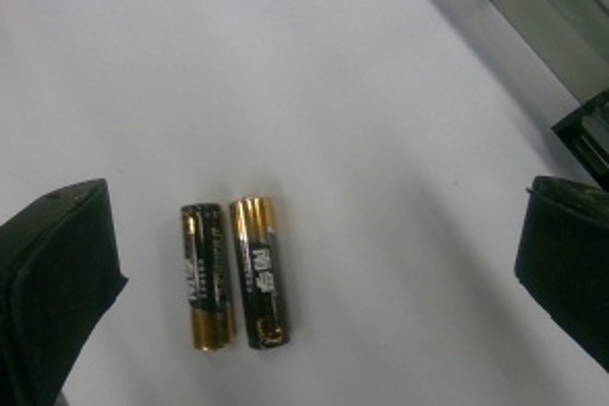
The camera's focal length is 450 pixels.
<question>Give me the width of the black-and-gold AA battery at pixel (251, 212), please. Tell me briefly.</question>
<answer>Around 1.4 cm across.</answer>
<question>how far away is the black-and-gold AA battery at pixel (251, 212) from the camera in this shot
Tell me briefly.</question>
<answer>14.9 cm.</answer>
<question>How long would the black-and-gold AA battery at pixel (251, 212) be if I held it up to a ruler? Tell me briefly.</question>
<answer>Best guess, 4.9 cm.</answer>
